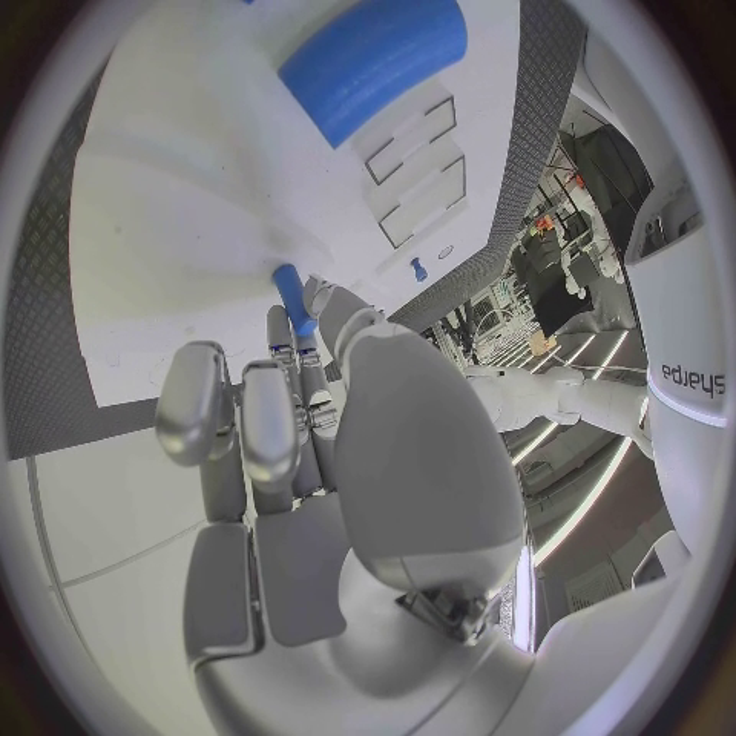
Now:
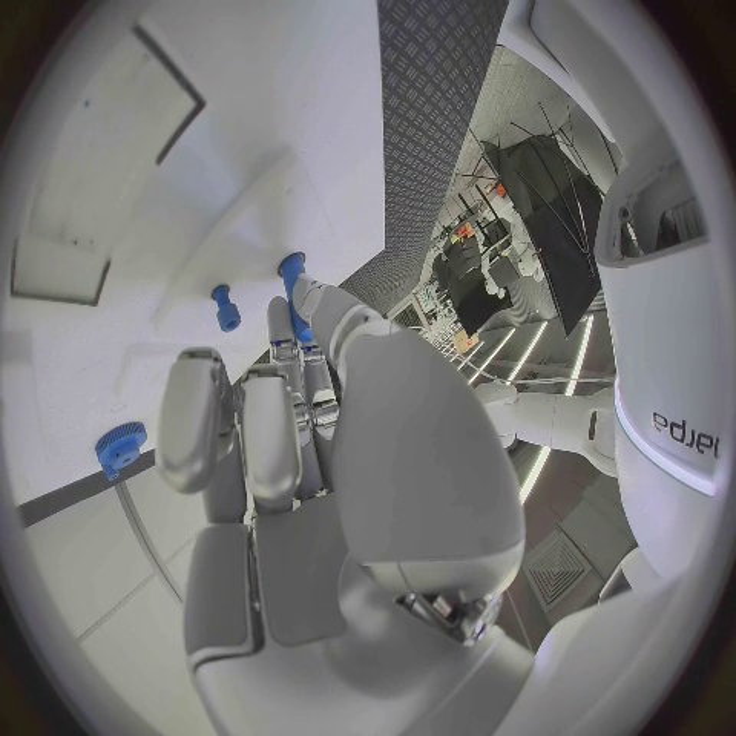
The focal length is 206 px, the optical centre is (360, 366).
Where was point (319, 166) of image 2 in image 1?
[470, 181]
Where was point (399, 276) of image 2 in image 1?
[491, 261]
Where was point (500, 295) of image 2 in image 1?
[581, 295]
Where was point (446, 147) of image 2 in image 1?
[534, 166]
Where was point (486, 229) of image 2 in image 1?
[566, 222]
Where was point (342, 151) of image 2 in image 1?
[481, 174]
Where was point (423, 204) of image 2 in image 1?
[517, 204]
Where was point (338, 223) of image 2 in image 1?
[468, 214]
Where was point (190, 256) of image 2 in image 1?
[404, 218]
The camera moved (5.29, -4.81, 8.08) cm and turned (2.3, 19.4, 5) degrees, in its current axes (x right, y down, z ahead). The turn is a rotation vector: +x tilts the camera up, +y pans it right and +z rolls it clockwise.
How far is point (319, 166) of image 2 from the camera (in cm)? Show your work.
Same point in image 1: (470, 181)
Lens distortion: too large to triangulate
Depth ≈ 8.4 cm
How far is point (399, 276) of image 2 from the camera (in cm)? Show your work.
Same point in image 1: (491, 261)
Lens distortion: too large to triangulate
Depth ≈ 36.2 cm
